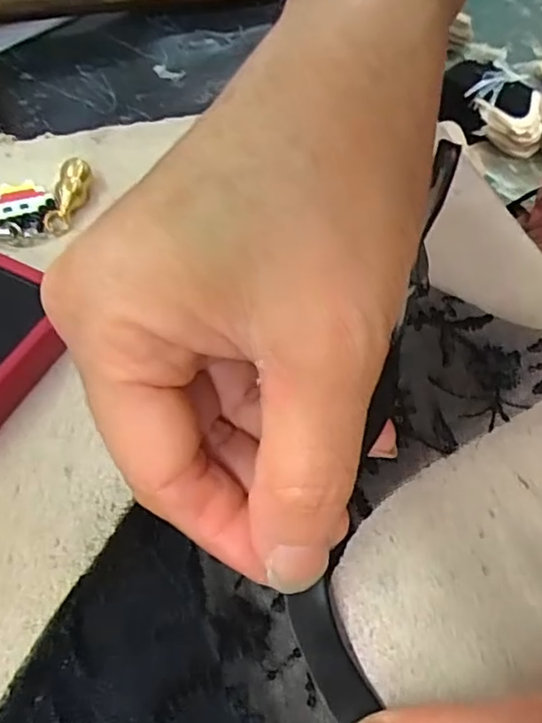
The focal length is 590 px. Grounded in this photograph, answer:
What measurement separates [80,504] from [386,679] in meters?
0.09

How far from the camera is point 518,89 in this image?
5.297 ft

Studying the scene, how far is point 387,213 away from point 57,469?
0.353 ft

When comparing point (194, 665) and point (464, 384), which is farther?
point (464, 384)

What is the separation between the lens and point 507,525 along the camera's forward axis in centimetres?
15.5

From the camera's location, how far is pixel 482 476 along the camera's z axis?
16.4 centimetres

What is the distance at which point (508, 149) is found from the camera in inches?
60.84

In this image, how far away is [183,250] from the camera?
0.354ft

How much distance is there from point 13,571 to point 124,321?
0.251ft

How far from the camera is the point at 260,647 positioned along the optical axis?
0.432 feet

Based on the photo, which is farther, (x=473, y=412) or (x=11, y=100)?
(x=11, y=100)

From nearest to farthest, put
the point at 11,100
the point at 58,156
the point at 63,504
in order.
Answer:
the point at 63,504 < the point at 58,156 < the point at 11,100

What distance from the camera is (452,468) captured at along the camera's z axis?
0.17 metres

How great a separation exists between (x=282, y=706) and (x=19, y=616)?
64 millimetres

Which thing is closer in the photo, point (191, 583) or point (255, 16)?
point (191, 583)

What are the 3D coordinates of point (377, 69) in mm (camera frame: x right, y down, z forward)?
(20, -53, 111)

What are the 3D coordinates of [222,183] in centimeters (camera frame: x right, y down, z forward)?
(-0.8, -3.1, 10.9)

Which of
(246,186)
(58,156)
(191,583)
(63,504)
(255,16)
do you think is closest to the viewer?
(246,186)

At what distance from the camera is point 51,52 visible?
0.32 m

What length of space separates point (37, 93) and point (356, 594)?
27.3cm

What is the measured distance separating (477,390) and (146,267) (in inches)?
4.21

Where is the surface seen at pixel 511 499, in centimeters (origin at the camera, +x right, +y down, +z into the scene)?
(6.7, 3.8, 15.9)

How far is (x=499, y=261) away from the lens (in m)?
0.22
